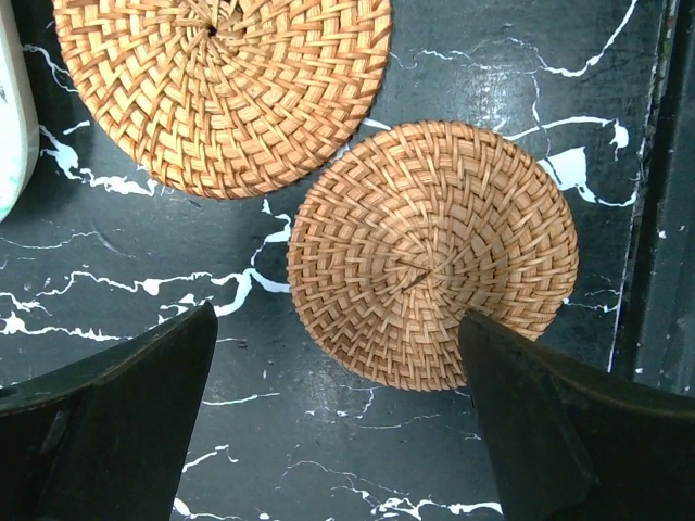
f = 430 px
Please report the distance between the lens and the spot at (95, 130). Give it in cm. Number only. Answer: 15.1
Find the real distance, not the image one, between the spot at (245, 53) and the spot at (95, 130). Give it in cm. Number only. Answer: 6.3
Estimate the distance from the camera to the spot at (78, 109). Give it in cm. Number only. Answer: 14.9
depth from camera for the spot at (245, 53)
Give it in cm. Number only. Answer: 13.3
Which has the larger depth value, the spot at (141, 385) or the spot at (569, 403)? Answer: spot at (141, 385)
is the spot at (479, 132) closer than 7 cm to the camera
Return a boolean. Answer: false
